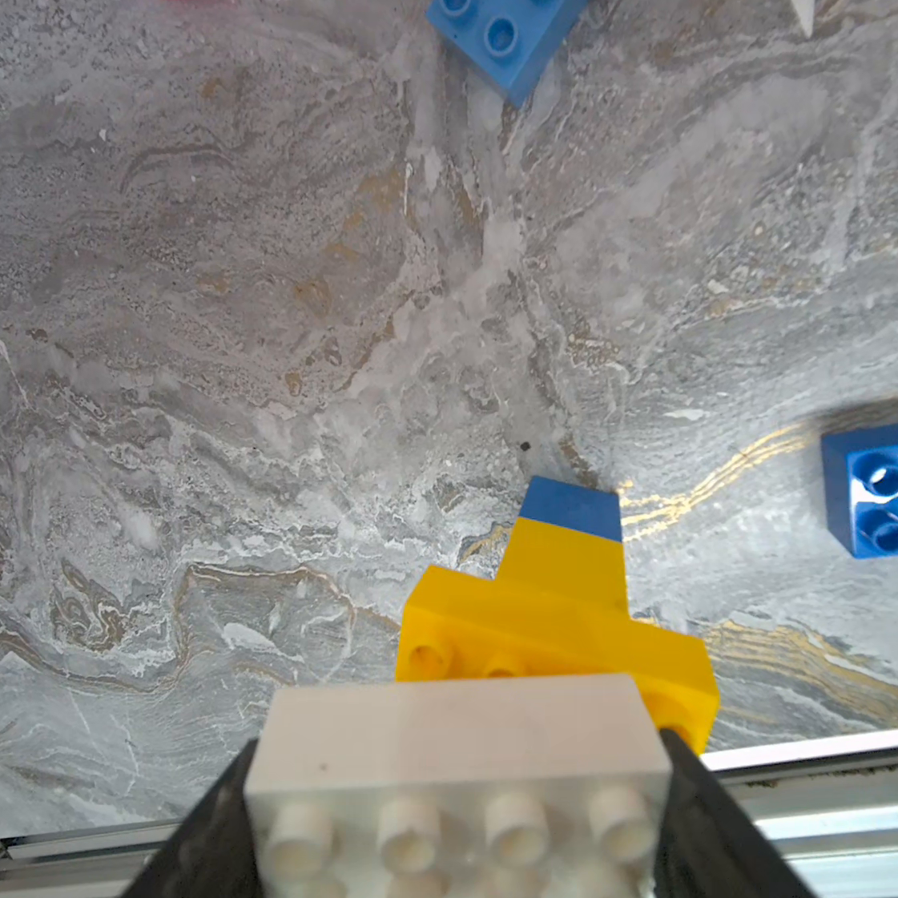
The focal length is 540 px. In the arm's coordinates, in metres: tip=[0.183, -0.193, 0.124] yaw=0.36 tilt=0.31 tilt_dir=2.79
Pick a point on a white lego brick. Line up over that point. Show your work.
White lego brick: pixel (455, 798)
Where the gripper would land: (481, 685)
Error right in the image: about 0.004 m
Error up in the image: about 0.013 m (measured parallel to the ground, though from here the point appears below the landing spot)
Image right, in the arm's axes = (cos(yaw), sin(yaw)) = (cos(0.36), sin(0.36)) = (0.936, 0.352)
Image up, in the arm's axes = (-sin(yaw), cos(yaw)) = (-0.352, 0.936)
Move = error right * image right + error up * image up = 0.004 * (0.936, 0.352) + 0.013 * (-0.352, 0.936) = (-0.001, 0.014) m
New position = tip + move = (0.183, -0.193) + (-0.001, 0.014) = (0.182, -0.179) m
Distance to move = sqrt((-0.001)^2 + 0.014^2) = 0.014 m
Lined up to begin with (within 0.02 m)? 0.014 < 0.02, so yes
